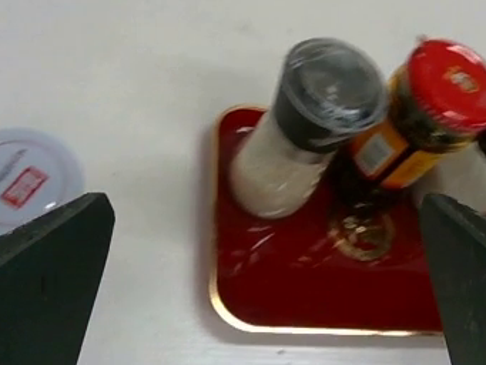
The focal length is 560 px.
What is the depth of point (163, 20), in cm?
46.2
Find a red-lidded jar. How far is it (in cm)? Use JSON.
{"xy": [445, 94], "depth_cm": 32.8}
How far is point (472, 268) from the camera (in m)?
0.11
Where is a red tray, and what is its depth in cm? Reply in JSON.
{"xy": [302, 273], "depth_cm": 38.8}
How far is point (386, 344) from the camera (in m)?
0.39
